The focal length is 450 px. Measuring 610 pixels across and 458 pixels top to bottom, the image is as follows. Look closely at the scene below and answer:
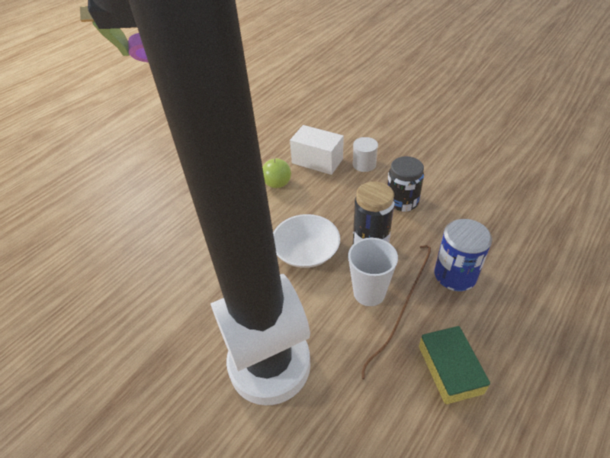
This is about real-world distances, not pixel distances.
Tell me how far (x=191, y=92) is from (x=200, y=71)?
1.9cm

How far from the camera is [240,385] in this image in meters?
0.651

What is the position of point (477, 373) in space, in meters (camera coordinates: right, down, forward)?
(0.245, 0.205, 0.645)

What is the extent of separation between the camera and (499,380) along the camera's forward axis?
0.673 m

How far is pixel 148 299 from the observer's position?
2.634ft

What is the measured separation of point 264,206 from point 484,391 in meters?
0.441

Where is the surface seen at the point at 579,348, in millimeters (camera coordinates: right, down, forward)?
(423, 184, 701)

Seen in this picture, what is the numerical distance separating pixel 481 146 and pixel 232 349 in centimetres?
77.9

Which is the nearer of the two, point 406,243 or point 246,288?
point 246,288

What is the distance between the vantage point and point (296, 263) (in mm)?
800

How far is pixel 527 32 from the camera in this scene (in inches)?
56.33

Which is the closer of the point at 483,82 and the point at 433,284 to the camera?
the point at 433,284

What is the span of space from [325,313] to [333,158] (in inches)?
14.52

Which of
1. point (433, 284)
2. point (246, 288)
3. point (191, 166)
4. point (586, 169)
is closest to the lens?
point (191, 166)

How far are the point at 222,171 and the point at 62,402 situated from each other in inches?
20.44

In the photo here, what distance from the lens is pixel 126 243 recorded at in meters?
0.897

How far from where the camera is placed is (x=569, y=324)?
73.1 cm

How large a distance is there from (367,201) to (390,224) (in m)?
0.072

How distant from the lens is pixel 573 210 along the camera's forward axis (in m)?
0.900

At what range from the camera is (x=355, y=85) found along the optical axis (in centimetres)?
126.1

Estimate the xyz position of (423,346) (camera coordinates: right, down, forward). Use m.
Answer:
(0.180, 0.178, 0.691)

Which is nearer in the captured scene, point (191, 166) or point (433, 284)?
point (191, 166)

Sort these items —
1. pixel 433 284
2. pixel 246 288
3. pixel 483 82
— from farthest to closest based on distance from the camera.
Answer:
pixel 483 82 → pixel 433 284 → pixel 246 288
